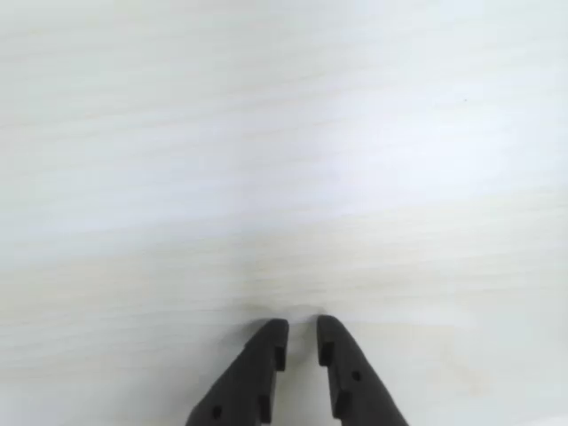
Estimate the distance between the camera and the surface at (208, 57).
Answer:
The surface at (208, 57) sits about 13.0 centimeters away.
Roughly how far is the surface at (96, 209) from the surface at (67, 21) in the actual scene?
Answer:
I'd say 8.2 centimeters.
Distance from the surface at (208, 57) to the surface at (169, 44)?
Answer:
My estimate is 1.7 centimeters.
the depth at the surface at (169, 142)?
Answer:
About 13.1 centimeters from the camera.
Is the surface at (67, 21) less than 26 centimeters out from the lens? (Y/N)
Answer:
Y.
